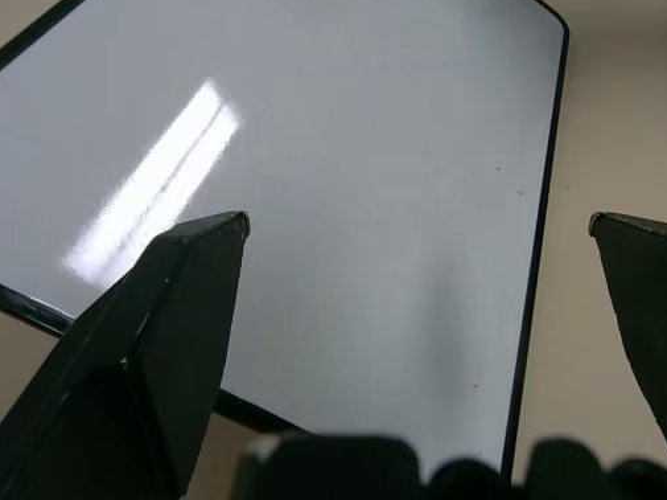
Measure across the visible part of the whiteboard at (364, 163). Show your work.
Actual size ≈ 20.6 cm
Endpoints: (62, 19), (538, 246)
Apparent size = √((538 − 62)² + (246 − 19)²) = 527 px
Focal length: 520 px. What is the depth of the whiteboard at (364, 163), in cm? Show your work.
Depth = focal length × actual size ÷ apparent size = 520 × 20.6 ÷ 527 = 20.3 cm
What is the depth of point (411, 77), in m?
0.246
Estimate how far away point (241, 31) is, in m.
0.204
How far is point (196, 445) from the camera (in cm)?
7.3
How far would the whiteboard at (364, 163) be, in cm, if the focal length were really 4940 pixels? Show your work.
Depth = focal length × actual size ÷ apparent size = 4940 × 20.6 ÷ 527 = 193.1 cm
